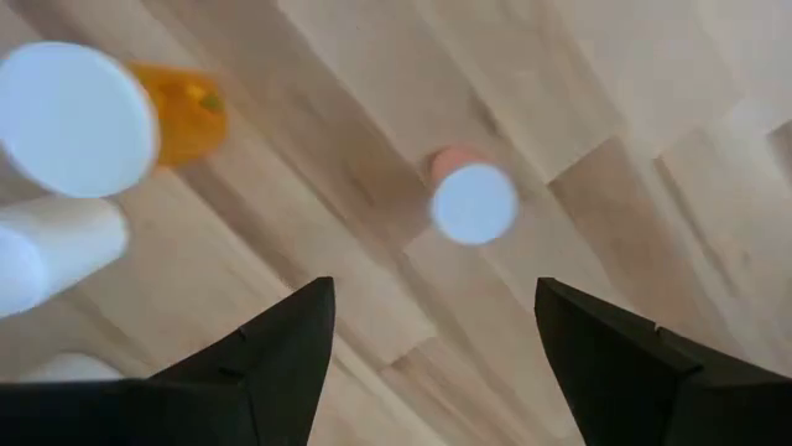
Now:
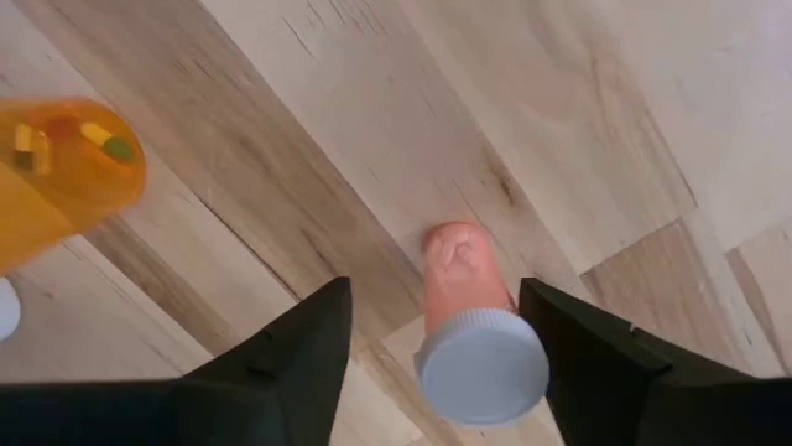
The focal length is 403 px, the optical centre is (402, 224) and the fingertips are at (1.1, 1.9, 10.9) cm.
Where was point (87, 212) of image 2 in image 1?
[182, 153]
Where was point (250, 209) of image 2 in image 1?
[303, 147]
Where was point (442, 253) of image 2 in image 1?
[443, 171]
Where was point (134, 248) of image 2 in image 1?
[215, 182]
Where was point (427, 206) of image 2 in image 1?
[431, 137]
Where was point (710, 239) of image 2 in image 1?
[639, 152]
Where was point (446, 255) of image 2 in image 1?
[446, 173]
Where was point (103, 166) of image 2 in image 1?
[202, 113]
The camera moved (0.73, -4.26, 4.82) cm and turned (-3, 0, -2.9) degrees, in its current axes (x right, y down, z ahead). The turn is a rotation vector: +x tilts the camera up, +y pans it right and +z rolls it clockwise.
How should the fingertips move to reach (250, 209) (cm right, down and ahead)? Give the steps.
In image 1: (303, 147)
Lens distortion: small
With the camera's turn undone = (303, 147) rotated by (3, 0, 2.9) degrees = (306, 120)
Disparity in y = 120 - 209 = -89 px
Pixels from centre = 120 - 224 = -104 px
Depth = (focal length * move down - pixels from centre * move ahead) / disparity = (403 * (-4.26) - (-104) * 4.82) / (-89) = (-1716.78 - (-501.28)) / (-89) = -1215.5 / (-89) = 13.7 cm
Right of the camera = (x - centre x) * depth / focal length = (250 - 402) * 13.7 / 403 = -5.2 cm
Down from the camera = (y - centre y) * depth / focal length = (209 - 224) * 13.7 / 403 = -0.5 cm
Offset = (right, down, depth) - fingertips = (-5.2, -0.5, 13.7) - (1.1, 1.9, 10.9) = (-6.3, -2.4, 2.8) cm
Would the fingertips close on that exact spot? no
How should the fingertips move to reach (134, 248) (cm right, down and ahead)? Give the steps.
In image 1: (215, 182)
Lens distortion: small
With the camera's turn undone = (215, 182) rotated by (3, 0, 2.9) degrees = (217, 151)
Disparity in y = 151 - 248 = -97 px
Pixels from centre = 151 - 224 = -73 px
Depth = (focal length * move down - pixels from centre * move ahead) / disparity = (403 * (-4.26) - (-73) * 4.82) / (-97) = (-1716.78 - (-351.86)) / (-97) = -1364.92 / (-97) = 14.1 cm
Right of the camera = (x - centre x) * depth / focal length = (134 - 402) * 14.1 / 403 = -9.4 cm
Down from the camera = (y - centre y) * depth / focal length = (248 - 224) * 14.1 / 403 = 0.8 cm
Offset = (right, down, depth) - fingertips = (-9.4, 0.8, 14.1) - (1.1, 1.9, 10.9) = (-10.5, -1.1, 3.2) cm
Would the fingertips close on that exact spot? no
